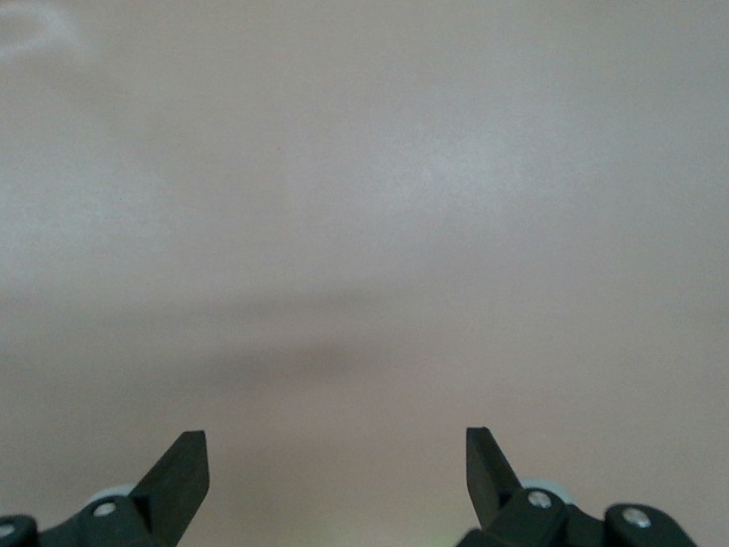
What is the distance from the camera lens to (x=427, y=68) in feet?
1.980

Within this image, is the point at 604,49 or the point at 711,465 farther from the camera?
the point at 711,465

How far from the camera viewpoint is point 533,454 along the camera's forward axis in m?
0.667

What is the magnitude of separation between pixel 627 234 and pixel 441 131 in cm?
30.0

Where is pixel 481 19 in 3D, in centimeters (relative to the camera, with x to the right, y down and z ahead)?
(15.4, -34.6, 59.2)

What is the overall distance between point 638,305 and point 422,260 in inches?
12.56

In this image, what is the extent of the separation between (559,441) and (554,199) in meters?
0.362

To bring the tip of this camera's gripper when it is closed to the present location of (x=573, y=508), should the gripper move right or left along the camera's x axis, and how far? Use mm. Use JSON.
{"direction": "right", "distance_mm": 62}

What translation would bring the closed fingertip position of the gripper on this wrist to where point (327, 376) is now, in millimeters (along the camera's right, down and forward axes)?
(-49, 93, 503)

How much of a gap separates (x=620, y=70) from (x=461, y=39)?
0.717 feet

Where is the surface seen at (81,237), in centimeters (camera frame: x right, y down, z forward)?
(-43.0, -5.7, 65.8)

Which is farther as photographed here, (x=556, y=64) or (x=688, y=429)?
(x=688, y=429)

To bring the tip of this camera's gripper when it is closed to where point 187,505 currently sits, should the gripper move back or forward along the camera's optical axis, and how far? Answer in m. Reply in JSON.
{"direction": "back", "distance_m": 0.028}

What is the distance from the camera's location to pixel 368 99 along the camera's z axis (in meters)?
0.612

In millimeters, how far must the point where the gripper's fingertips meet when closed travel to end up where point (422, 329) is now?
496

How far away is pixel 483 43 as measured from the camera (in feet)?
1.954

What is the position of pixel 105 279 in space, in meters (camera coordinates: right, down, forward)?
(-0.398, 0.007, 0.664)

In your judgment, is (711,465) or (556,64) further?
(711,465)

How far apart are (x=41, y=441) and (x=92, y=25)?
641mm

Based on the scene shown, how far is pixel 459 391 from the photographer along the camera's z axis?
66.0 centimetres

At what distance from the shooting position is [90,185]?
647 mm

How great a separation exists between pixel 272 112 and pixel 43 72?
338 millimetres

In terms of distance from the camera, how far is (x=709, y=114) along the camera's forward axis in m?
0.594

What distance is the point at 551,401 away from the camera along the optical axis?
655 mm

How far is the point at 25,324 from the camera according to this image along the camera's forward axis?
26.73 inches
